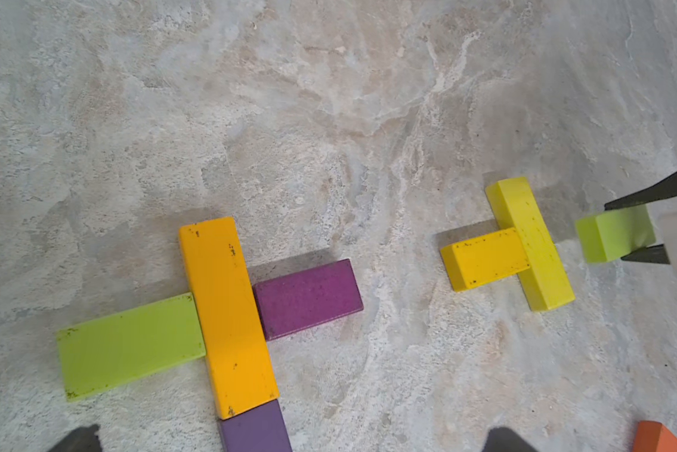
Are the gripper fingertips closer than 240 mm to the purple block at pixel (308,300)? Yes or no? yes
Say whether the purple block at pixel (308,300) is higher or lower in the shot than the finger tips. higher
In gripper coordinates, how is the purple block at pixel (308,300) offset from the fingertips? 8 mm to the right, 46 mm down and 108 mm forward
